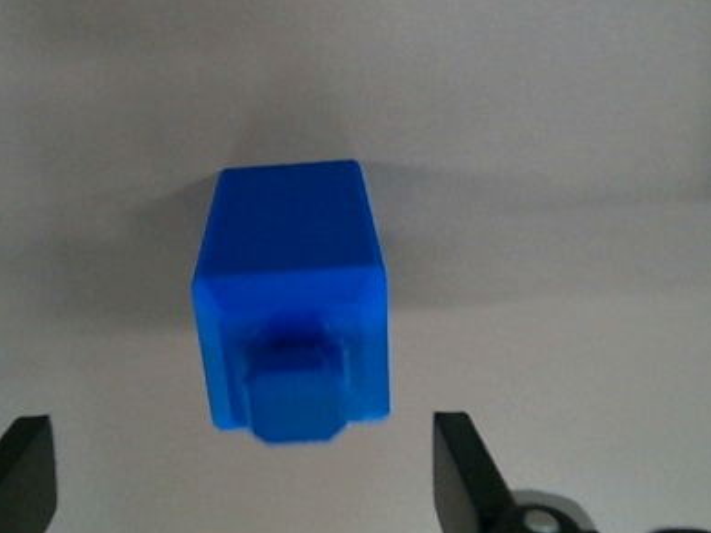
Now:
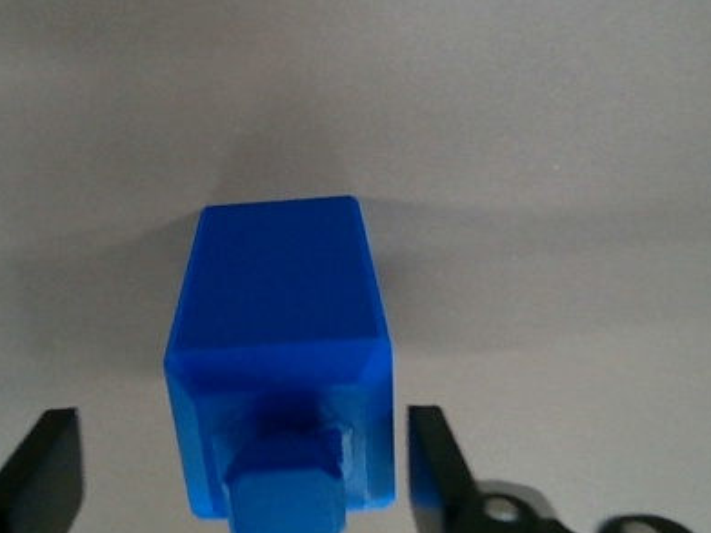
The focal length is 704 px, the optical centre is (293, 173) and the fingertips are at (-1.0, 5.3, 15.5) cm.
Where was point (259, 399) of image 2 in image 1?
[272, 318]
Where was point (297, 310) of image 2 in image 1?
[306, 246]
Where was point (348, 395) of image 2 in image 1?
[348, 314]
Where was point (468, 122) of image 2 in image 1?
[458, 94]
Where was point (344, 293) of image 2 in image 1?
[347, 234]
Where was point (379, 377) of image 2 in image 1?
[375, 298]
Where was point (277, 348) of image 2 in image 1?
[290, 274]
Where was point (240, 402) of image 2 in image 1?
[257, 321]
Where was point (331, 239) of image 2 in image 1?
[336, 191]
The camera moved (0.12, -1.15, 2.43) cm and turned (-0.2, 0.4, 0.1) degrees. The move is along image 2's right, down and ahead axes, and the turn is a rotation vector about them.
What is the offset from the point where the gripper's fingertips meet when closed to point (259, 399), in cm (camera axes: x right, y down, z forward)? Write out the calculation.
In image 1: (272, 318)
Lens distortion: small
With the camera's turn undone = (272, 318) rotated by (0.2, -0.4, -0.1) degrees = (267, 316)
Disparity in y = 316 − 399 = -83 px
Pixels from centre = 316 − 173 = 143 px
Depth = (focal length × move down − pixels from centre × move ahead) / disparity = (704 × (-1.15) − 143 × 2.43) / (-83) = (-809.6 − 347.49) / (-83) = -1157.09 / (-83) = 13.9 cm
Right of the camera = (x − centre x) × depth / focal length = (259 − 293) × 13.9 / 704 = -0.7 cm
Down from the camera = (y − centre y) × depth / focal length = (399 − 173) × 13.9 / 704 = 4.5 cm
From the fingertips = (right, down, depth) − fingertips = (-0.7, 4.5, 13.9) − (-1.0, 5.3, 15.5) = (0.3, -0.8, -1.6) cm
Would the fingertips close on that exact spot? maybe
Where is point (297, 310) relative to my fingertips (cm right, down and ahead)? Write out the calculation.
In image 1: (306, 246)
Lens distortion: small
With the camera's turn undone = (306, 246) rotated by (0.2, -0.4, -0.1) degrees = (301, 243)
Disparity in y = 243 − 310 = -67 px
Pixels from centre = 243 − 173 = 70 px
Depth = (focal length × move down − pixels from centre × move ahead) / disparity = (704 × (-1.15) − 70 × 2.43) / (-67) = (-809.6 − 170.1) / (-67) = -979.7 / (-67) = 14.6 cm
Right of the camera = (x − centre x) × depth / focal length = (297 − 293) × 14.6 / 704 = 0.1 cm
Down from the camera = (y − centre y) × depth / focal length = (310 − 173) × 14.6 / 704 = 2.8 cm
From the fingertips = (right, down, depth) − fingertips = (0.1, 2.8, 14.6) − (-1.0, 5.3, 15.5) = (1.1, -2.5, -0.9) cm
Would the fingertips close on that exact spot? no
